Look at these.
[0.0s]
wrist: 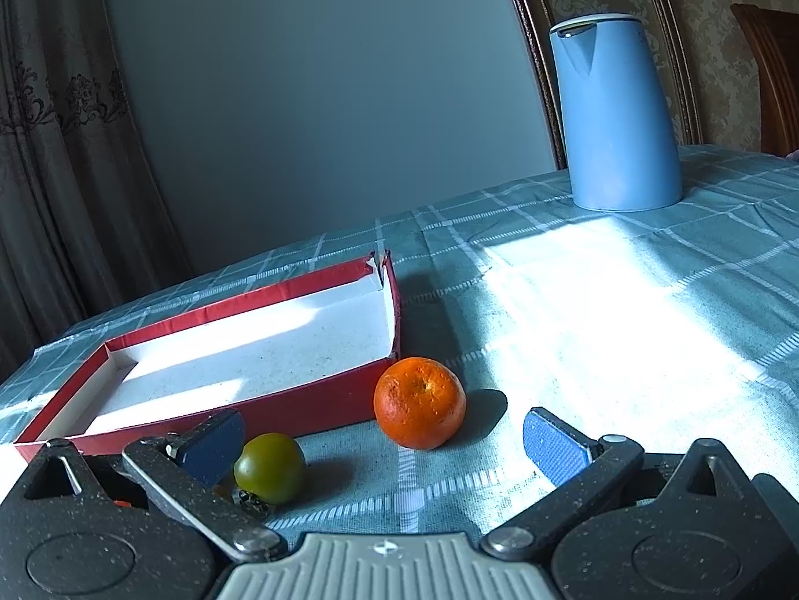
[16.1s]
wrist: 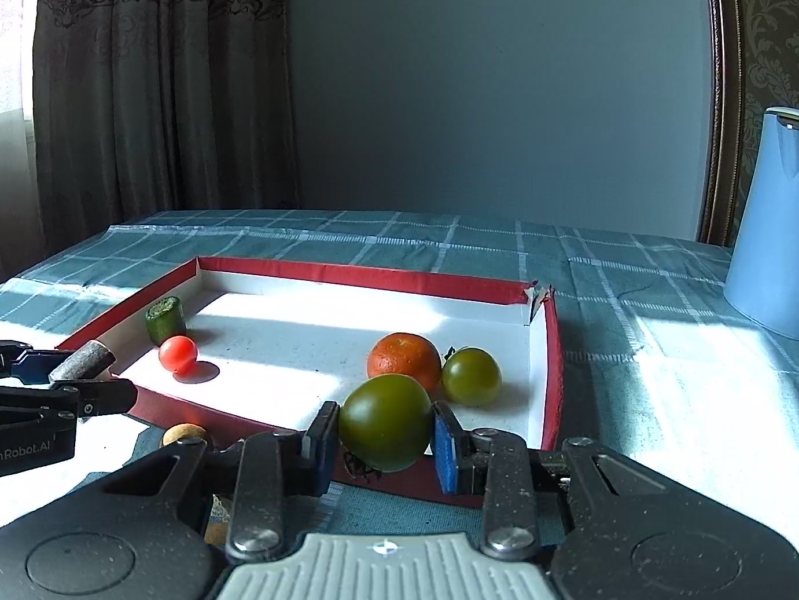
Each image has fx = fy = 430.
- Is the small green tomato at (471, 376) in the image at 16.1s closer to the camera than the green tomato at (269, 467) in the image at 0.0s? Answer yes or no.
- no
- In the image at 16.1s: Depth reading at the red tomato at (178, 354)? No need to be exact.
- around 0.27 m
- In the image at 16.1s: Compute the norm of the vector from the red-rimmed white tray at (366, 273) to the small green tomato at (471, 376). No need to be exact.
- around 0.15 m
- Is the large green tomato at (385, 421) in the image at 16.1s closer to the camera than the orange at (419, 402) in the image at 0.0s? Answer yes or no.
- yes
